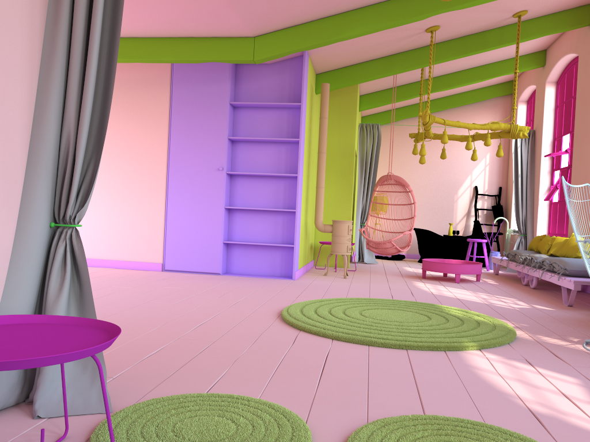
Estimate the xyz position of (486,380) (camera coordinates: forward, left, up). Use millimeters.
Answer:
(2795, -1045, -842)

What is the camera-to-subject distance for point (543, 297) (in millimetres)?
6338

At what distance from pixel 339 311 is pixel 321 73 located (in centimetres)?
472

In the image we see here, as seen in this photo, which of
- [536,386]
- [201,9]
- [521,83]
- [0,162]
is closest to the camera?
[0,162]

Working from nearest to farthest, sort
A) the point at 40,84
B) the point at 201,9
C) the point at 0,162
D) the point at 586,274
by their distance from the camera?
the point at 0,162 → the point at 40,84 → the point at 201,9 → the point at 586,274

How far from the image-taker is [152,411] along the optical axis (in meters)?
2.06

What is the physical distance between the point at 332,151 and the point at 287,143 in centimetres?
202

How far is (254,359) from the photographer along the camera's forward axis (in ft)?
9.72

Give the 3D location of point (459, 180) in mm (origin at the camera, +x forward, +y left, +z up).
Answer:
(11706, -3769, 1066)

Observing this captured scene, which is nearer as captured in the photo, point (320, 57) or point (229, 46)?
point (229, 46)

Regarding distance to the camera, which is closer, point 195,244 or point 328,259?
point 195,244

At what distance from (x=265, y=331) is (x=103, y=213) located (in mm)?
4342

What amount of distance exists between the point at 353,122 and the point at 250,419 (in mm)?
7350

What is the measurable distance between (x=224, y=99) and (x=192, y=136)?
2.14ft

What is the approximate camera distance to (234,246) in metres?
7.13

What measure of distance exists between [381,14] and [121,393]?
5009 millimetres

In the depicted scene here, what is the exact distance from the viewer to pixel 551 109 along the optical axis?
929cm

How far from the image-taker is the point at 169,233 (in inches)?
276

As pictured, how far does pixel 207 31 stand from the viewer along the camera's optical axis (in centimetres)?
591

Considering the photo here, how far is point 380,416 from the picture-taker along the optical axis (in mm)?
2211

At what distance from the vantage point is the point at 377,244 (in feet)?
26.3

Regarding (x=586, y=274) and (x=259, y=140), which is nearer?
(x=586, y=274)

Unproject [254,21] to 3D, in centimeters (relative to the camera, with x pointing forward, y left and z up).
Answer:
(559, 44, 225)
